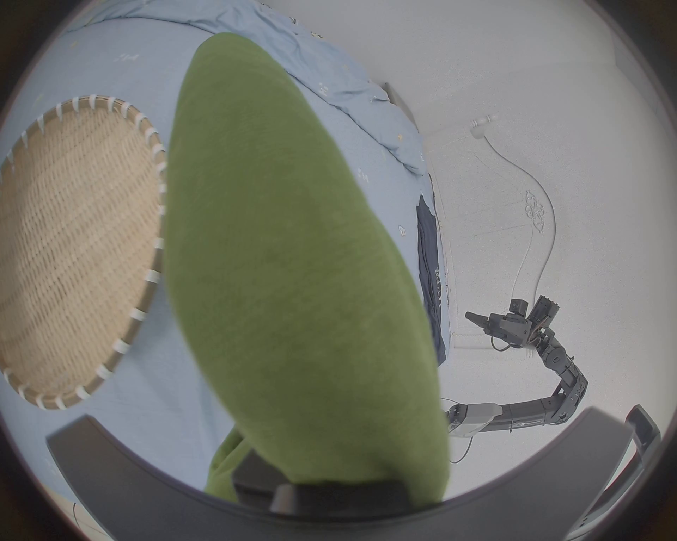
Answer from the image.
Estimate the real-world distance between the surface at <458, 200> and the surface at <430, 174>.
Answer:
28.9 centimetres
Estimate the real-world distance between the surface at <383, 219> and the surface at <468, 358>.
Answer:
88.2 centimetres
Estimate the real-world distance between the surface at <451, 179> and the surface at <409, 186>.
Answer:
52.4 centimetres
What's the distance from my viewpoint to the surface at <451, 179>?
Answer:
96.4 centimetres
